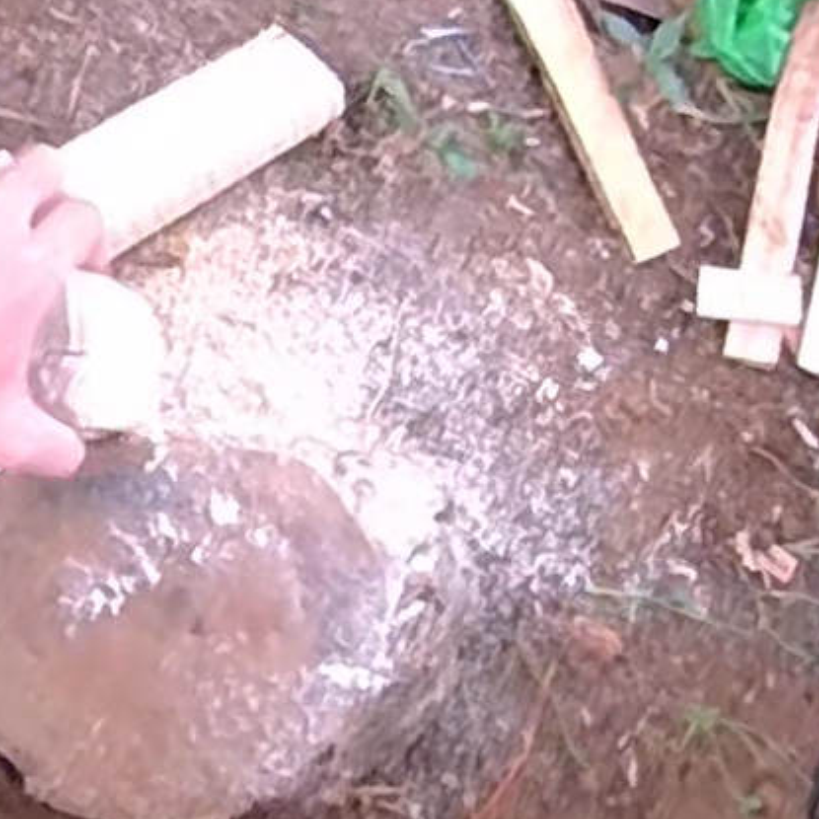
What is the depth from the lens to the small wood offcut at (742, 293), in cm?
87.9
